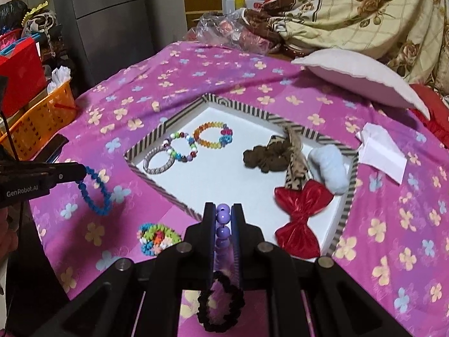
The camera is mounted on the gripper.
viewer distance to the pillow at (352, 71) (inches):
14.8
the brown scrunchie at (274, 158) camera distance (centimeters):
30.0
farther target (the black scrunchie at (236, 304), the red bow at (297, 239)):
red bow
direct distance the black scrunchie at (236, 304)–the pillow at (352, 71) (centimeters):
53.5
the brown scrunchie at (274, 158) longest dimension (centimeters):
7.5
